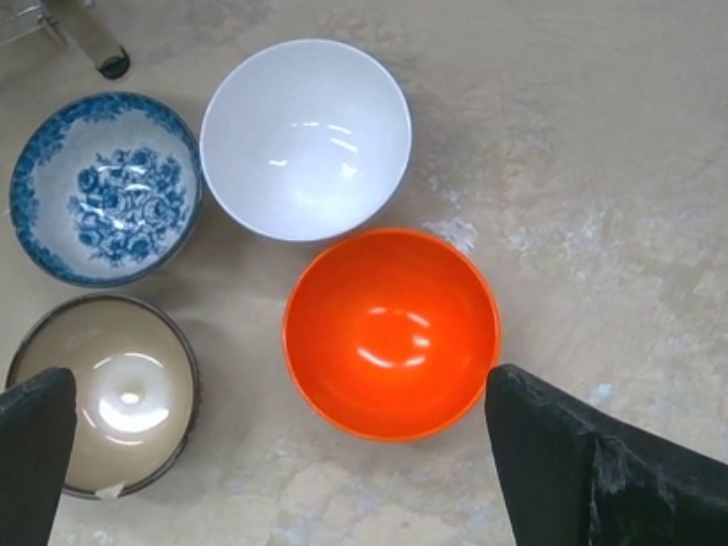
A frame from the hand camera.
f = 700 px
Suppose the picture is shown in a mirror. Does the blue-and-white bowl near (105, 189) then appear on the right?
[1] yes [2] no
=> [1]
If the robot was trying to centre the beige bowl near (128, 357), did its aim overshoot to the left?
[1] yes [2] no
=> [2]
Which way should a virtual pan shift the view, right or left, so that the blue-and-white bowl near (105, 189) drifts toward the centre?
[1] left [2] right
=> [1]
